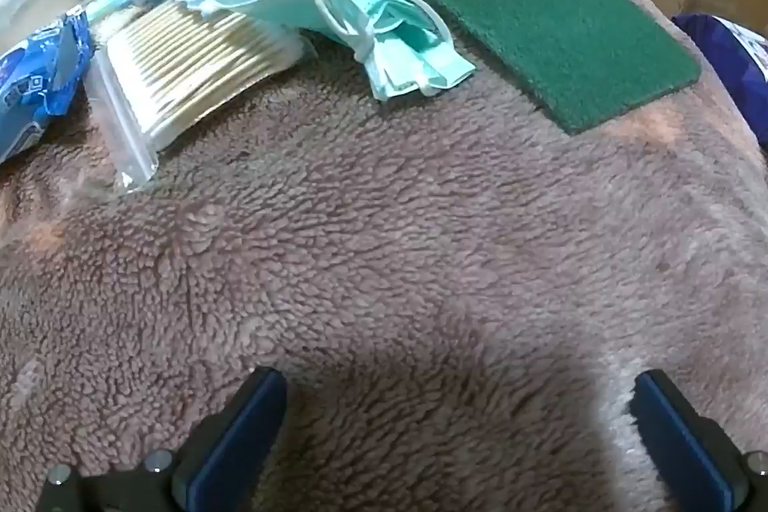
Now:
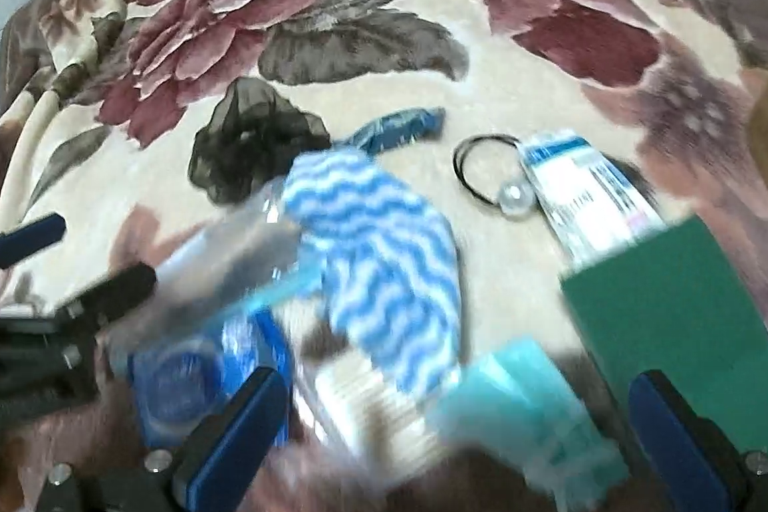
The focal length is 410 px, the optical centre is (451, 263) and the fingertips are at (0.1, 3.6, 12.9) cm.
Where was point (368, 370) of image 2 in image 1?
[167, 10]
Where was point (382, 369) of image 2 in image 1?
out of view
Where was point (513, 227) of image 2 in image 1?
out of view
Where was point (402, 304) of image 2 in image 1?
out of view
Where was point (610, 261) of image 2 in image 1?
out of view
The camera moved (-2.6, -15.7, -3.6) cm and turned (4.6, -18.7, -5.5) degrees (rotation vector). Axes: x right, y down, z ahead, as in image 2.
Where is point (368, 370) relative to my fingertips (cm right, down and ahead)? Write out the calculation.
Same point in image 1: (167, 10)
Lens distortion: too large to triangulate
Estimated depth ≈ 19.8 cm
Right of the camera ≈ -4.2 cm
Down from the camera ≈ 5.3 cm
From the fingertips = (right, down, depth) - fingertips = (-4.2, 5.3, 19.8) - (0.1, 3.6, 12.9) = (-4.3, 1.7, 6.9) cm
Between the fingers? no
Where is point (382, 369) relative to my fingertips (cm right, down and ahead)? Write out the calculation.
Same point in image 1: out of view, so can't triangulate
Estimated depth ≈ 18.3 cm
Right of the camera ≈ -3.2 cm
Down from the camera ≈ 4.9 cm
From the fingertips = (right, down, depth) - fingertips = (-3.2, 4.9, 18.3) - (0.1, 3.6, 12.9) = (-3.3, 1.3, 5.4) cm
Between the fingers? no
